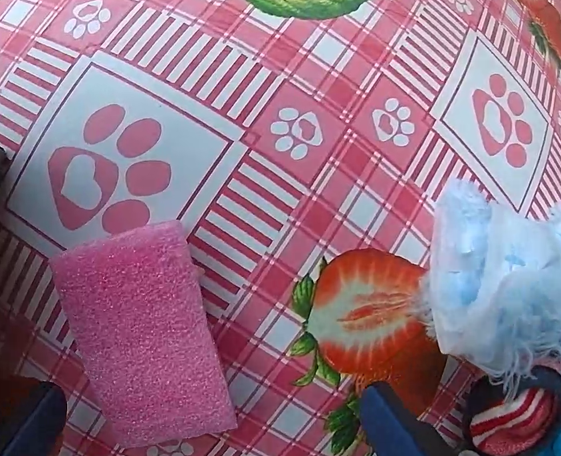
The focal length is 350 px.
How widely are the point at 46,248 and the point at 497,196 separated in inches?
7.41

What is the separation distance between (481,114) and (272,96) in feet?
0.322

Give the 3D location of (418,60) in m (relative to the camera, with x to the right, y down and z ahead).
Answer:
(0.061, -0.073, 0.131)

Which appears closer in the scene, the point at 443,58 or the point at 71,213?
the point at 71,213

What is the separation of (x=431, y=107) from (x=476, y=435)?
13.9cm

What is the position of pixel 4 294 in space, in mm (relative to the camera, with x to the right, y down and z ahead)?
(-103, 22, 100)

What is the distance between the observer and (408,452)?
0.242ft

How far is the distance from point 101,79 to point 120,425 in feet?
0.402

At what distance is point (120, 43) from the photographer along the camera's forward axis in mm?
108

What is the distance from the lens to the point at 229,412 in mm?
101

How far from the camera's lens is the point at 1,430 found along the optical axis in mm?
56

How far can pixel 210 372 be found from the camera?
0.321 ft

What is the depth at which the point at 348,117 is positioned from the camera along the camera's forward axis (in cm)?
12.4

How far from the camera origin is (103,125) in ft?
0.353

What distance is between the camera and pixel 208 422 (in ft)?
0.326

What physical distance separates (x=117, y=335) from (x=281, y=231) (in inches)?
2.48

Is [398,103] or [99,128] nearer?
[99,128]

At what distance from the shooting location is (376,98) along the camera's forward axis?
127 millimetres

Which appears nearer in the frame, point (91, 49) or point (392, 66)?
point (91, 49)

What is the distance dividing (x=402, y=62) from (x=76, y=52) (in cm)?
12.7

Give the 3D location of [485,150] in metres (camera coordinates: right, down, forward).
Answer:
(0.095, -0.038, 0.138)
